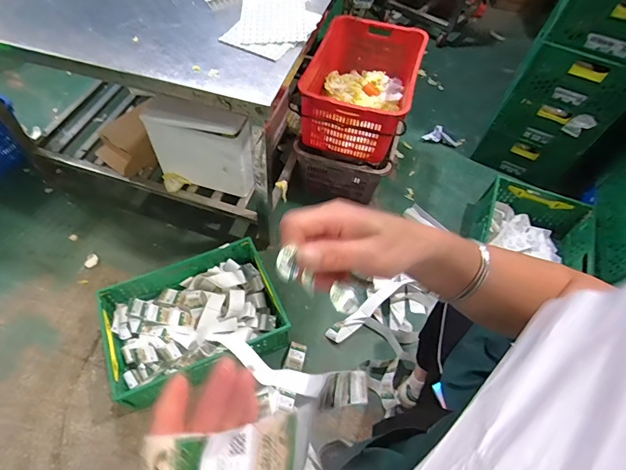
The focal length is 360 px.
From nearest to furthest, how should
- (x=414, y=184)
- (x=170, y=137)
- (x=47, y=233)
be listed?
(x=170, y=137), (x=47, y=233), (x=414, y=184)

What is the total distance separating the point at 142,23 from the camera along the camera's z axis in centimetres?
113.0

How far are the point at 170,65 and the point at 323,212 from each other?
98.5 cm

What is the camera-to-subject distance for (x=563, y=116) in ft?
5.191

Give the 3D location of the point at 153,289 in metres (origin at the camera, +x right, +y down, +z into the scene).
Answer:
(-0.613, 0.207, 1.329)

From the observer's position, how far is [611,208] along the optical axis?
1529mm

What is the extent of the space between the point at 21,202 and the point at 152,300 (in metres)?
0.942

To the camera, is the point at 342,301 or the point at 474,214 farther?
the point at 474,214

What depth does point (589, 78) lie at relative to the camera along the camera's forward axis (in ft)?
4.721

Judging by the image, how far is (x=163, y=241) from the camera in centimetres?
154.5

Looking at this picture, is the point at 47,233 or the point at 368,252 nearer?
the point at 368,252

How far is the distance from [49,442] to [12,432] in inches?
5.28

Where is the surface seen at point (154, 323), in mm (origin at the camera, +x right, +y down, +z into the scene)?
(-604, 333, 1316)

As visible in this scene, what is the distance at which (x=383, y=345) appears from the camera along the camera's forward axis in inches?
55.15

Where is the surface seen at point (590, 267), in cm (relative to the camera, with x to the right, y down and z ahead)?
(105.5, 12.5, 151.3)

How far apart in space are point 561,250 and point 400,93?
969 mm

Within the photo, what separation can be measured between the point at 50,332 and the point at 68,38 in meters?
1.067

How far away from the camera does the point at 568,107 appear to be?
5.067ft

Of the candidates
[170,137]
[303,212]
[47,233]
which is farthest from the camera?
[47,233]

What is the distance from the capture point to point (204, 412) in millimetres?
187

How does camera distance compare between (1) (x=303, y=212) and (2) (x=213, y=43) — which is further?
(2) (x=213, y=43)

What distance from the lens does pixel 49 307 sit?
1.359 metres

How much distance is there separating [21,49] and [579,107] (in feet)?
6.546
